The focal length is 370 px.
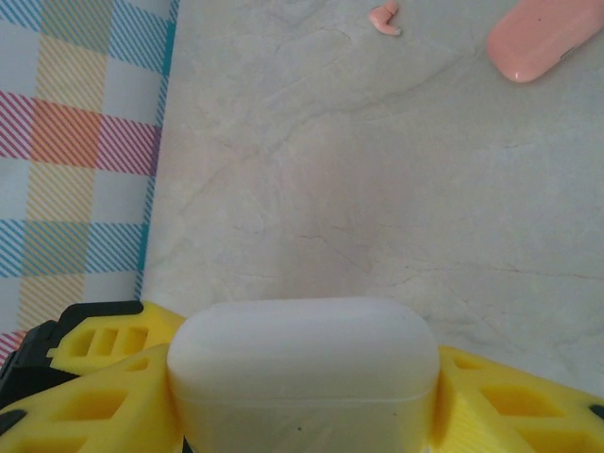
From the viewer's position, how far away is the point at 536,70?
8.68 inches

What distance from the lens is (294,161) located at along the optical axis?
0.380 metres

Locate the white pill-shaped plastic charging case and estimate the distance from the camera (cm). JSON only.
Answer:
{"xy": [302, 343], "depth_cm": 7.1}

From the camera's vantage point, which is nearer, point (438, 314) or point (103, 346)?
point (103, 346)

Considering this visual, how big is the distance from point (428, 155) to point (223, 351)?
249 mm

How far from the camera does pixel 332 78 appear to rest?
0.348 m

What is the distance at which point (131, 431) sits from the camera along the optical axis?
62 millimetres

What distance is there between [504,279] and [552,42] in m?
0.144

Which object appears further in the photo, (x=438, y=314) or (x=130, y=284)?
(x=130, y=284)

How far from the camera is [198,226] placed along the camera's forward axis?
505mm

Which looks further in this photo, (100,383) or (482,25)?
(482,25)

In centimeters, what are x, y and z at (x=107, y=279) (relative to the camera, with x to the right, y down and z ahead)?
(-32.9, 9.0, 63.7)

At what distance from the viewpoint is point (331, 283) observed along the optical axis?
34.2cm

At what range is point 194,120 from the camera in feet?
1.707

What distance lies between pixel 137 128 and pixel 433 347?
2.131 feet

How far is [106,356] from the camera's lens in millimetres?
125

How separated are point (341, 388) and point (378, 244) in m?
0.246

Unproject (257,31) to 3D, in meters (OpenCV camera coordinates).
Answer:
(-0.047, -0.228, 0.428)
